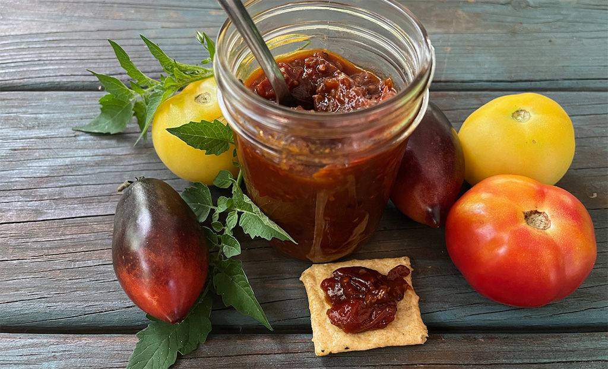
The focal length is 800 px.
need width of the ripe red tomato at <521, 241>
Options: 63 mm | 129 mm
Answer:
63 mm
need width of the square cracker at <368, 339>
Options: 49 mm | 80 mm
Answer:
49 mm
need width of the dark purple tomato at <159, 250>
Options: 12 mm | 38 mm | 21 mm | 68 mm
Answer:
38 mm
